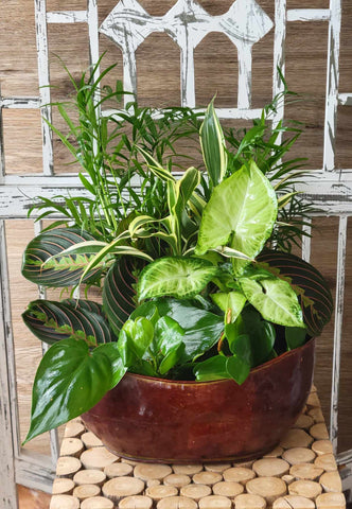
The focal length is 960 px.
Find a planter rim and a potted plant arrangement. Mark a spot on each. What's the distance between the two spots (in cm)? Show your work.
Planter rim: pixel (222, 380), depth: about 108.5 cm
Potted plant arrangement: pixel (175, 288), depth: about 108.5 cm
Gap in the image plane: about 11.5 cm
Depth gap = 108.5 - 108.5 = 0.0 cm
Straight-line distance = sqrt(gap in the image plane^2 + depth gap^2) = sqrt(11.5^2 + 0.0^2) = 11.5 cm
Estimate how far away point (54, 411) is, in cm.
104.8
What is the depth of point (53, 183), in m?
1.549
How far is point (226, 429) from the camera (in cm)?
110.0
